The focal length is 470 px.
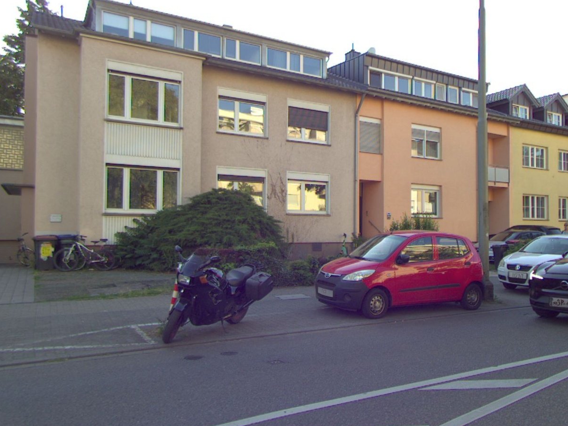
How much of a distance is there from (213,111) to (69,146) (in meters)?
5.51

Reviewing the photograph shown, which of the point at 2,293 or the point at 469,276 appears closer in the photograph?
the point at 469,276

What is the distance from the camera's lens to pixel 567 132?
99.4 feet

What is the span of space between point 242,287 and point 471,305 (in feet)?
15.8

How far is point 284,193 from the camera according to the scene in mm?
20535

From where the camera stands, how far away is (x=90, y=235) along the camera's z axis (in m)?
15.9

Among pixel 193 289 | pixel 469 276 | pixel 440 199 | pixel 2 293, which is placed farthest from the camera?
pixel 440 199

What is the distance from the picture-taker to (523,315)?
8274mm

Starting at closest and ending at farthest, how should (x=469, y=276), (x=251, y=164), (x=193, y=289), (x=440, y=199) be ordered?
1. (x=193, y=289)
2. (x=469, y=276)
3. (x=251, y=164)
4. (x=440, y=199)

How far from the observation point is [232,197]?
16557 millimetres

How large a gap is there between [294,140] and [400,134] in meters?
6.11

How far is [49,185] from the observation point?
16.2 m

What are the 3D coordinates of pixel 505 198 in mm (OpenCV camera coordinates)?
(13247, -823, 27314)

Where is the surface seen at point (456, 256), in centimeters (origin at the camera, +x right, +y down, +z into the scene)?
(345, 82, 914)

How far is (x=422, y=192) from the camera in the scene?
86.0 ft

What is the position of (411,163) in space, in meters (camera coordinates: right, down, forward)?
(6.58, -2.44, 23.79)

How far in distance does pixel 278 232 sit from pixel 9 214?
16843 mm

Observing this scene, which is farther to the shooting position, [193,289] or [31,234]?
[31,234]

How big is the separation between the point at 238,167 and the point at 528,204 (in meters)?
24.4

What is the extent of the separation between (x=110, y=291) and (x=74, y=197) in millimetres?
7447

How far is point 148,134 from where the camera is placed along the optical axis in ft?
55.3

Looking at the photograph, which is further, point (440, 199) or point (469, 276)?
point (440, 199)

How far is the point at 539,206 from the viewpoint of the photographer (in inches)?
1148
